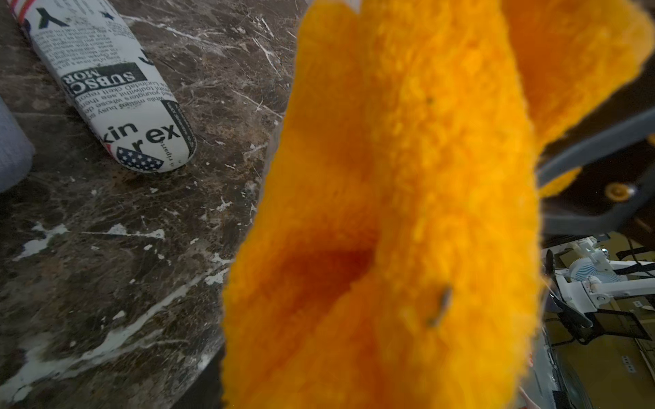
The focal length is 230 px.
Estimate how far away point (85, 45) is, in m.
0.16
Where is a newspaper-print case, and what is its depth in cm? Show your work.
Location: (113, 88)
Endpoints: (68, 100), (143, 51)
Size in the image = sqrt((143 - 68)**2 + (100 - 51)**2) = 90 px
Actual size ~ 6.2 cm
Distance = focal length * actual size / size in the image = 230 * 6.2 / 90 = 15.8 cm
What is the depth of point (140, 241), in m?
0.16
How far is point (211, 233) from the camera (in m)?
0.20
